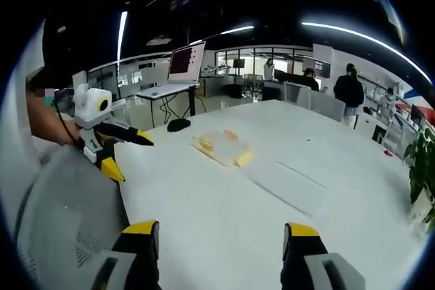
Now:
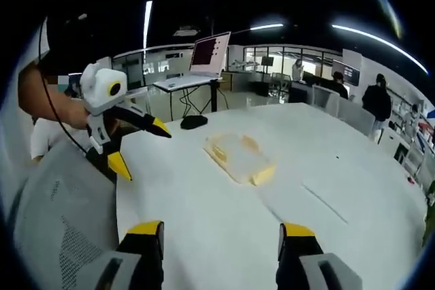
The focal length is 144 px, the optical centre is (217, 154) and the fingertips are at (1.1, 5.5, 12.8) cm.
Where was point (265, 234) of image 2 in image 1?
[252, 204]
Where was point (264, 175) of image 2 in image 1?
[245, 158]
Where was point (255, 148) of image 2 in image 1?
[235, 138]
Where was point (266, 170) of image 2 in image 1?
[245, 154]
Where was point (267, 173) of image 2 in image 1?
[247, 157]
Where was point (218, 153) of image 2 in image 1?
[206, 145]
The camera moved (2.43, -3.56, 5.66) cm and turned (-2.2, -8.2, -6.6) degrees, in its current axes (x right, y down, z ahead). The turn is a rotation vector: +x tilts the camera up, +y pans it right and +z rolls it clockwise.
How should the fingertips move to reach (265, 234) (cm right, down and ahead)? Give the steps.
Same point in image 1: (252, 204)
Lens distortion: too large to triangulate
Estimated depth: about 18.7 cm
Right of the camera: about 7.3 cm
Down from the camera: about 12.3 cm
From the fingertips = (right, down, depth) - fingertips = (7.3, 12.3, 18.7) - (1.1, 5.5, 12.8) = (6.2, 6.8, 5.9) cm
Between the fingers? no
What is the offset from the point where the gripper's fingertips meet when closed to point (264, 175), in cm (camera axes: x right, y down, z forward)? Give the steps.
Same point in image 1: (245, 158)
Lens distortion: small
Without the rotation = (245, 158) rotated by (2.2, 8.2, 6.6) degrees = (267, 157)
Disparity in y = 157 - 175 = -18 px
Pixels from centre = 157 - 154 = 3 px
Depth = (focal length * move down - pixels from centre * move ahead) / disparity = (144 * (-3.56) - 3 * 5.66) / (-18) = (-512.64 - 16.98) / (-18) = -529.62 / (-18) = 29.4 cm
Right of the camera: about 9.9 cm
Down from the camera: about 4.5 cm
From the fingertips = (right, down, depth) - fingertips = (9.9, 4.5, 29.4) - (1.1, 5.5, 12.8) = (8.8, -1.0, 16.6) cm
Between the fingers? no
